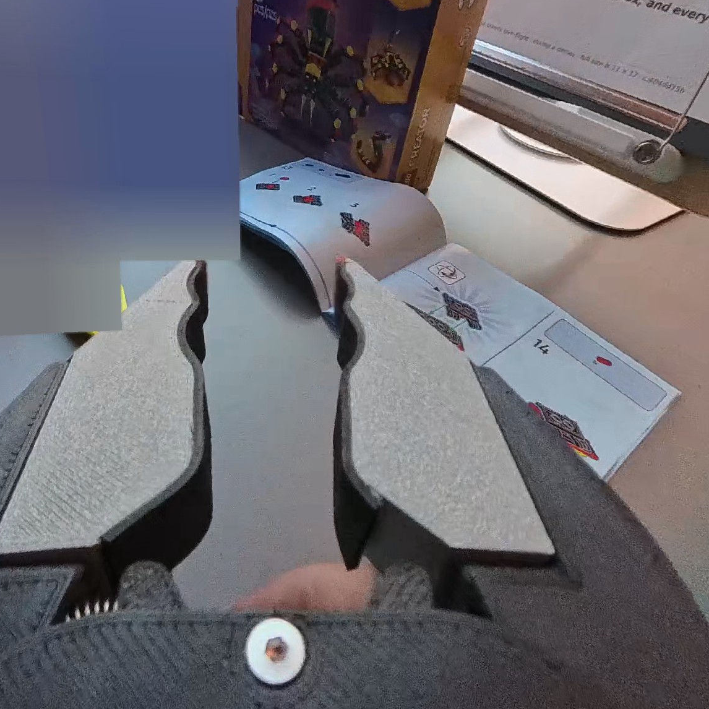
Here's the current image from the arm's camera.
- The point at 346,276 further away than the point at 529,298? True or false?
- false
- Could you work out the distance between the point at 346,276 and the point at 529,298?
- 7.3 inches
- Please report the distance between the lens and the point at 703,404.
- 10.2 inches
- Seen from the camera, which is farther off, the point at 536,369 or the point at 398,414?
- the point at 536,369
